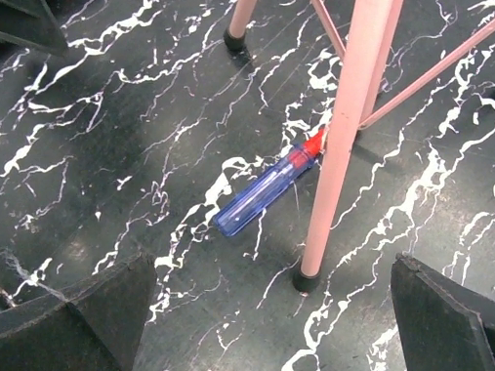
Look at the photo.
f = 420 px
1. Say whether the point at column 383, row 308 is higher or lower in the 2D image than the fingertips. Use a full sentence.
The point at column 383, row 308 is lower in the 2D image.
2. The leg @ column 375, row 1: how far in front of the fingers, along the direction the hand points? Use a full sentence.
The axial distance from the jaws to the leg @ column 375, row 1 is 0.072m.
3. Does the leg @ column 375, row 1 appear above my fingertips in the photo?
Yes.
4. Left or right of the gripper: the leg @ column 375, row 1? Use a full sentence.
Compared with the jaws, the leg @ column 375, row 1 is off to the right.
